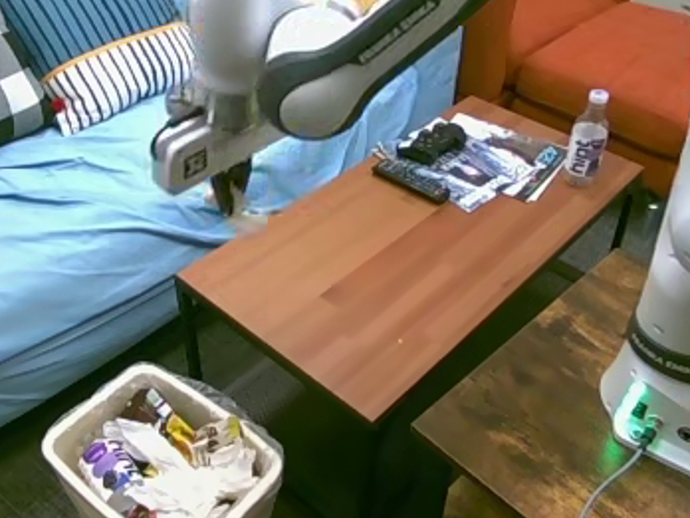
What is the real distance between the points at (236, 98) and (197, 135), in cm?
6.3
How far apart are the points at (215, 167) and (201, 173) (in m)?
0.020
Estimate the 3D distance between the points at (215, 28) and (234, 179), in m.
0.241
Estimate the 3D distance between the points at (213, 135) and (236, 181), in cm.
10.9
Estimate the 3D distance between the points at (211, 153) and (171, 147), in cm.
5.8
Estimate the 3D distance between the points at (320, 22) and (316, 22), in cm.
0.4
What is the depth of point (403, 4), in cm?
67.8
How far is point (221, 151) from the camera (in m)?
0.891
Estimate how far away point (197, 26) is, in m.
0.779
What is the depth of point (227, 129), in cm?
87.0
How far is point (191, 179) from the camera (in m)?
0.881
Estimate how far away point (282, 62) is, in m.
0.720
